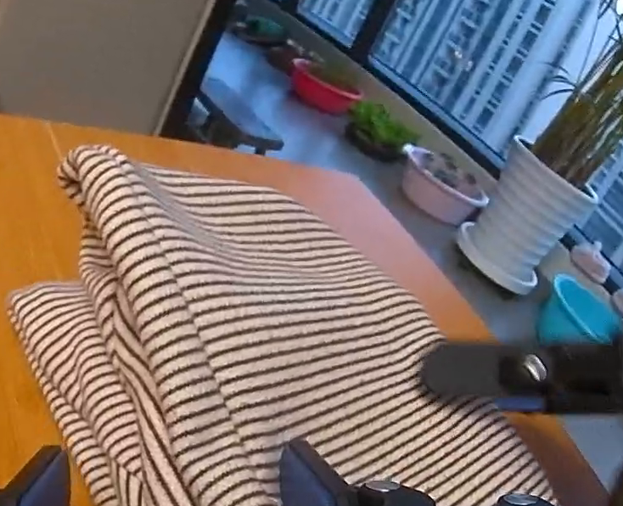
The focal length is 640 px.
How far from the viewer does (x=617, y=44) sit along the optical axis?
171.2 cm

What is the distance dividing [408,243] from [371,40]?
2.746 m

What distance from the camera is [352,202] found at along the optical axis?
1.639ft

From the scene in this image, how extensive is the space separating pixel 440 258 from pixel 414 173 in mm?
366

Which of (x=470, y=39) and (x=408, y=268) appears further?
(x=470, y=39)

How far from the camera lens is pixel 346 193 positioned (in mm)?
512

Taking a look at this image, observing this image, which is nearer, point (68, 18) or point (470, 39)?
point (68, 18)

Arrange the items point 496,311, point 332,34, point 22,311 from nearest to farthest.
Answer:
1. point 22,311
2. point 496,311
3. point 332,34

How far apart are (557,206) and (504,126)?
876 millimetres

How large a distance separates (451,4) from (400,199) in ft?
3.554

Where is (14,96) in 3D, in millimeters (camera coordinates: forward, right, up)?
(607, -305, 172)

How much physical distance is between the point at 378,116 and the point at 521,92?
24.43 inches

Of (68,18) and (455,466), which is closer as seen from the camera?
(455,466)

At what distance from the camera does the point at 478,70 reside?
103.65 inches

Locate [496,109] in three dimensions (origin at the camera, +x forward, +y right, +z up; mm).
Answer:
(2584, 803, 604)

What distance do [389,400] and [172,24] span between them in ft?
1.898

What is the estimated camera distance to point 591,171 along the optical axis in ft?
5.795

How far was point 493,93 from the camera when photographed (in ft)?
8.492

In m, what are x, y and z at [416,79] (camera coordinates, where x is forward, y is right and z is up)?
(2.874, 0.509, 0.802)

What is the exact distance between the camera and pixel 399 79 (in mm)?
2929

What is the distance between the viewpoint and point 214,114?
149.5 cm

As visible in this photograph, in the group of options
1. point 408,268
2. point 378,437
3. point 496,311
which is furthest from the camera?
point 496,311

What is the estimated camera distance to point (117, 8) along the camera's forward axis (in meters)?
0.608
